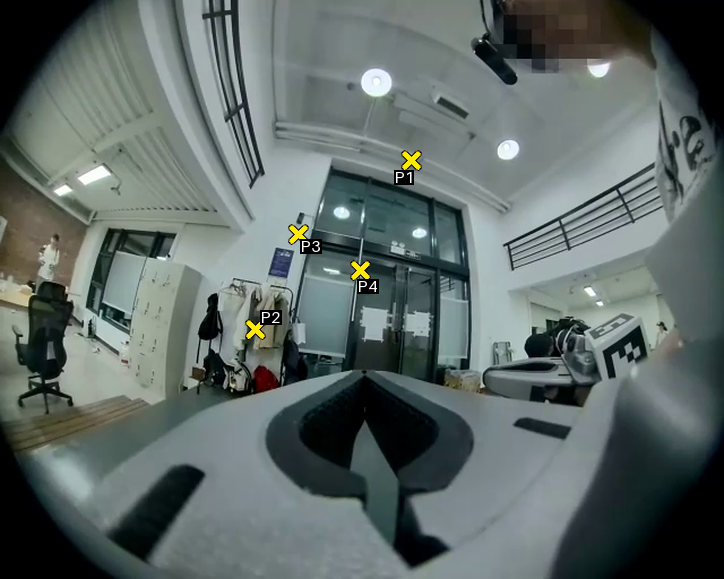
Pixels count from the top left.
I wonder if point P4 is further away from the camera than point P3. yes
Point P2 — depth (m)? about 1.93m
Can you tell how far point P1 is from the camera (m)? about 3.41m
